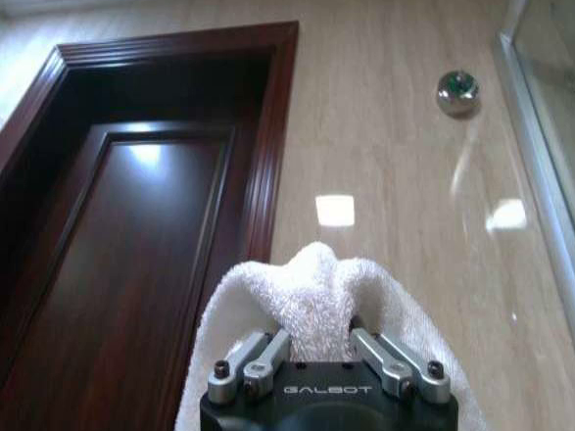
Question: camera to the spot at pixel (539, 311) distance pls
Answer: 49.7 cm

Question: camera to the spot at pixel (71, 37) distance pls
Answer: 118.0 cm

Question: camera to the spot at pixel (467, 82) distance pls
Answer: 72.3 cm

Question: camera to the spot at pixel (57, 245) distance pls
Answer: 88.5 cm

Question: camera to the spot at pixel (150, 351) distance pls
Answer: 69.4 cm

